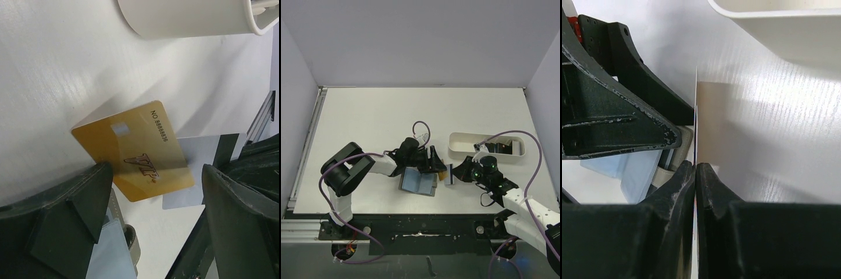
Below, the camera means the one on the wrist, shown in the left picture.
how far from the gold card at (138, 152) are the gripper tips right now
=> 0.016 metres
